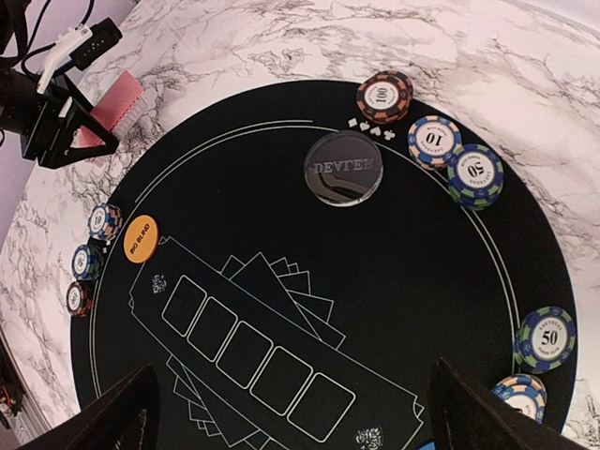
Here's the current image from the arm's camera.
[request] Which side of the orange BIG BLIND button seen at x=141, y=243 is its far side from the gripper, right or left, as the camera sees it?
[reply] left
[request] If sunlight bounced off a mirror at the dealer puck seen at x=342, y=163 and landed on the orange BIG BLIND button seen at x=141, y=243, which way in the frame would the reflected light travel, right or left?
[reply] left
